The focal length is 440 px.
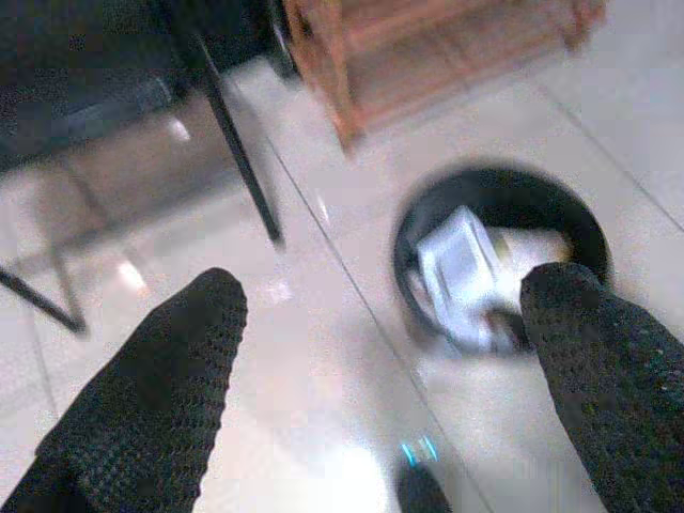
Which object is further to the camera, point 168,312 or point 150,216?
point 150,216

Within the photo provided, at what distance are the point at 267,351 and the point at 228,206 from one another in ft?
0.97

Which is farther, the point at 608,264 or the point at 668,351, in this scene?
the point at 608,264

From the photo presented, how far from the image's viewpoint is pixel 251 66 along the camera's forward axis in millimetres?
956

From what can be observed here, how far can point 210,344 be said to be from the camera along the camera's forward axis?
81 mm

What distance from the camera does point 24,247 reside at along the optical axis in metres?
0.85

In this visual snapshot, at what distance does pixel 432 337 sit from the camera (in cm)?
53.1

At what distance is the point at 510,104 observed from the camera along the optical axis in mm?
879

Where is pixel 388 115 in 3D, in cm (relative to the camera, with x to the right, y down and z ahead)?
(8.6, -26.4, 81.6)

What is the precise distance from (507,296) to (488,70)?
1.653ft

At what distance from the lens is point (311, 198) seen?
0.84 meters

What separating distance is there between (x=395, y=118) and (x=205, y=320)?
0.87 metres

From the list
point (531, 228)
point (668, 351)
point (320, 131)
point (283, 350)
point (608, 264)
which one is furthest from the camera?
point (320, 131)

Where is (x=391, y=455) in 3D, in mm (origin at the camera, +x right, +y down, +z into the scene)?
(74, 304, 658)

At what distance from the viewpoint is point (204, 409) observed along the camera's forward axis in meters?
0.08

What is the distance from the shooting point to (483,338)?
2.113 feet

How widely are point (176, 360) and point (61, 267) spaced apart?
36.07 inches
